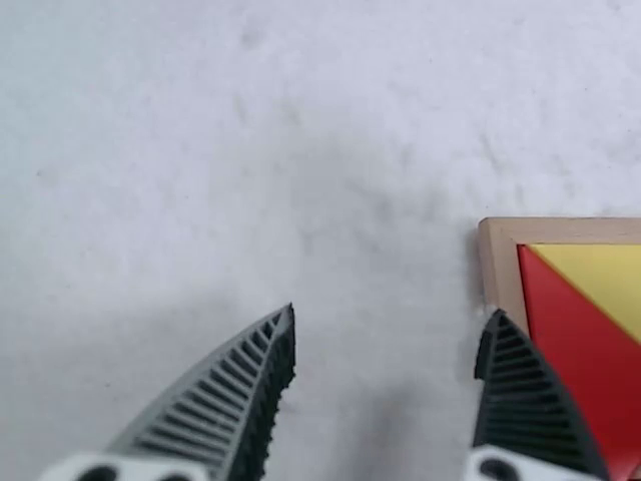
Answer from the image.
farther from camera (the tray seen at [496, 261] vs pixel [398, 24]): pixel [398, 24]
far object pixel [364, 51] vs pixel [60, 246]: pixel [364, 51]
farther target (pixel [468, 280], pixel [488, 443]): pixel [468, 280]
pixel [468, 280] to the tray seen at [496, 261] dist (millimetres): 11
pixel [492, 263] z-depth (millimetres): 140
